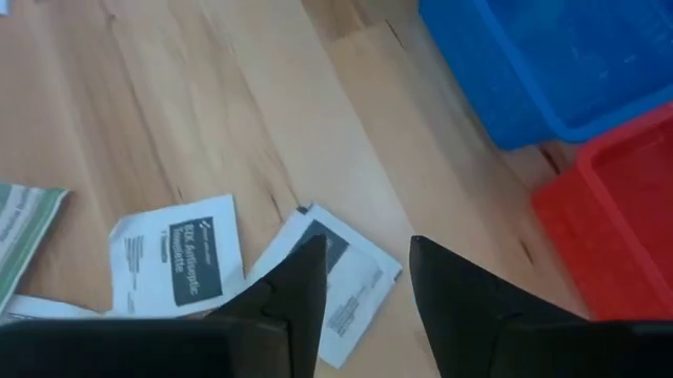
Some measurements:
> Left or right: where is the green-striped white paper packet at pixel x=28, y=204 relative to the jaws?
Left.
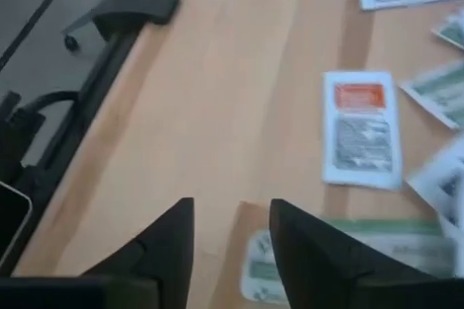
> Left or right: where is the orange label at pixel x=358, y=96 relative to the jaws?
Right.
